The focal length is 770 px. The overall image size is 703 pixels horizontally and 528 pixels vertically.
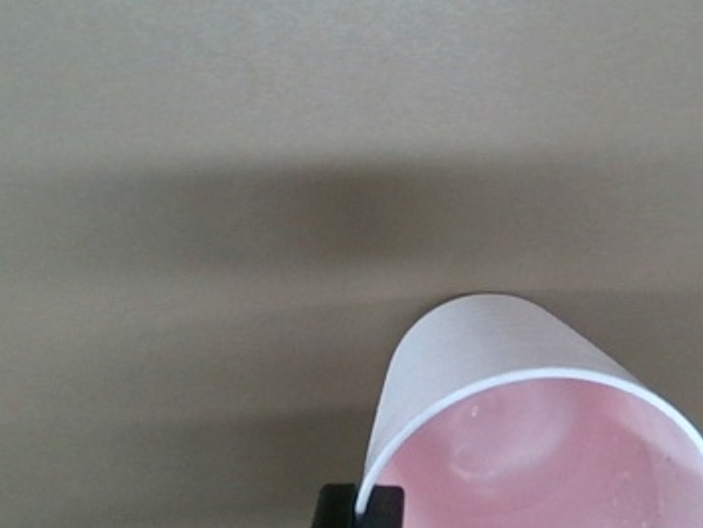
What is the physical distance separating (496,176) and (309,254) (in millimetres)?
56

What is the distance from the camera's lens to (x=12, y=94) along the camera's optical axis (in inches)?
8.08

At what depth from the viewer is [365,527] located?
0.14 meters

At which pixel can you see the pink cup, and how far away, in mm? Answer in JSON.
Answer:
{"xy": [562, 491], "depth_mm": 206}

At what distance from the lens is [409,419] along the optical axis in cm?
14.1

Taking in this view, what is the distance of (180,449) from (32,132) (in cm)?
9.7

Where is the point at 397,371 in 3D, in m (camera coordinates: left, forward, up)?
(-0.012, 0.192, -0.027)

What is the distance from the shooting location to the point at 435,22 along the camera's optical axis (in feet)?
0.65

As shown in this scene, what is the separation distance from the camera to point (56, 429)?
229mm

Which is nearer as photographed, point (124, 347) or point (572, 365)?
point (572, 365)

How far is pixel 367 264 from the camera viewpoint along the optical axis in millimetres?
215

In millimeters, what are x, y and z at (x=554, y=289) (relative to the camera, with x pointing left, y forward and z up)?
(-58, 216, -7)

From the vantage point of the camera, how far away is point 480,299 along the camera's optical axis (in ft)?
0.69

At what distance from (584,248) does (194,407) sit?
0.12m

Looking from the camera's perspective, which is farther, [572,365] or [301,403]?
[301,403]

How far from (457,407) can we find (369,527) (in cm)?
8.7

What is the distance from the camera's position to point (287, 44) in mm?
200

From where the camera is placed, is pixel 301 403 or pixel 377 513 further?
pixel 301 403
